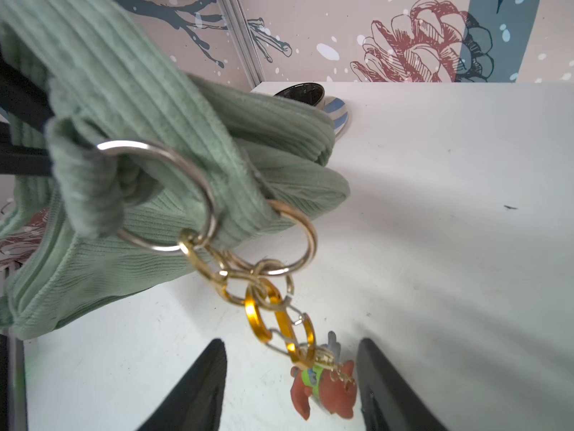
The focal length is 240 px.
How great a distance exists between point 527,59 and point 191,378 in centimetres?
56.2

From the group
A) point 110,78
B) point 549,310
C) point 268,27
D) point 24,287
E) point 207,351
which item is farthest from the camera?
point 268,27

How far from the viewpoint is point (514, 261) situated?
0.209 metres

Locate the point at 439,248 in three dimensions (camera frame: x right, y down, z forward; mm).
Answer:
(150, 30, 236)

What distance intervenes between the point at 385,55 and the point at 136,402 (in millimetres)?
636

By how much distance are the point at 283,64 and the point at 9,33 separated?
687 mm

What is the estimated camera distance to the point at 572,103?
29.9 centimetres

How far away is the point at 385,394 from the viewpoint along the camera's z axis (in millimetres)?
69

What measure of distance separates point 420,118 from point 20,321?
1.560 ft

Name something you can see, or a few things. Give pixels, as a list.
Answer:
- orange carabiner (272,316)
- decoration (329,388)
- gold ring (295,239)

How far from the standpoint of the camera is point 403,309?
0.213 meters

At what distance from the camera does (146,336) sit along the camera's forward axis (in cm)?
28.2

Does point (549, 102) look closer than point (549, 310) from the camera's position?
No

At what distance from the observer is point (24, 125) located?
86 millimetres

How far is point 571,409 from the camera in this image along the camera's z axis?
14.8cm

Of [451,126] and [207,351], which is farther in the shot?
[451,126]

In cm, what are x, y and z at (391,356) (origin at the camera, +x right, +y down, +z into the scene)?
(8.5, 10.6, 19.4)

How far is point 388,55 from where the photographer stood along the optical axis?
48.3 cm
